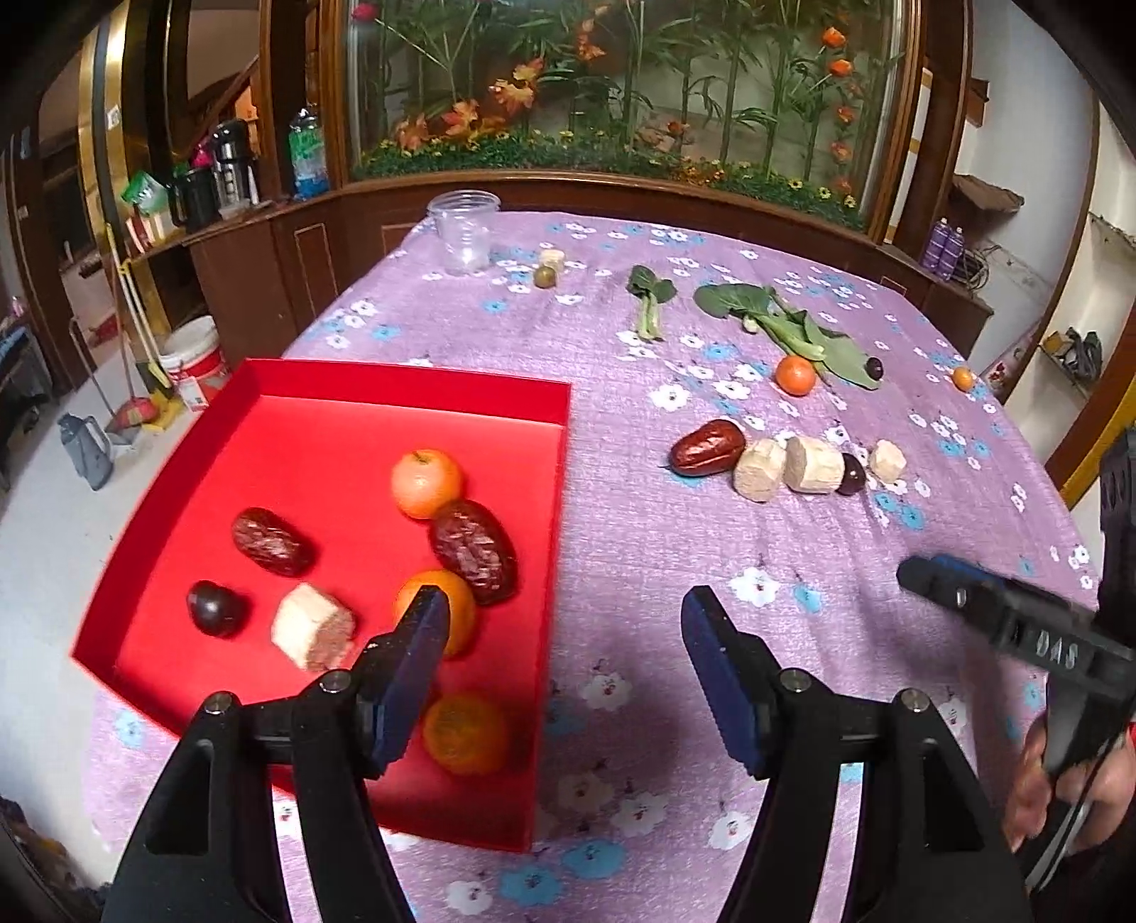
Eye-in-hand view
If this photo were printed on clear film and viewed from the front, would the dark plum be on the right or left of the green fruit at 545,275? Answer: left
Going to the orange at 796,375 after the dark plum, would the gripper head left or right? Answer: right
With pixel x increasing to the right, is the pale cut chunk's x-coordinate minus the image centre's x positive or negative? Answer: negative
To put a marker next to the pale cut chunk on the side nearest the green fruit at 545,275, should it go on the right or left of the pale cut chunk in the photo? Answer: right
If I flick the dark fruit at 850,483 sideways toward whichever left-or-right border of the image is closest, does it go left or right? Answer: right
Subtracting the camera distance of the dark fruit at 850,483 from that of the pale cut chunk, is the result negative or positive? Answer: negative
